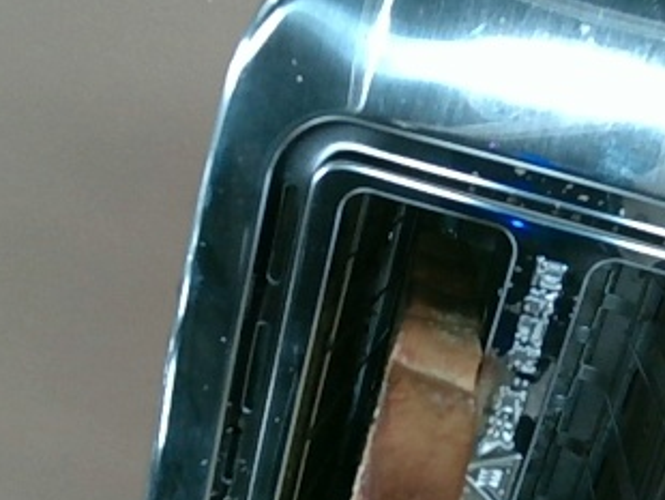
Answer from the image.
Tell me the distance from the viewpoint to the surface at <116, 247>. 38.6 cm
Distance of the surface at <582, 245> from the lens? 16.1 cm
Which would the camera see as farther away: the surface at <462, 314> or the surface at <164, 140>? the surface at <164, 140>
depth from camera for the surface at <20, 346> 40.6 cm
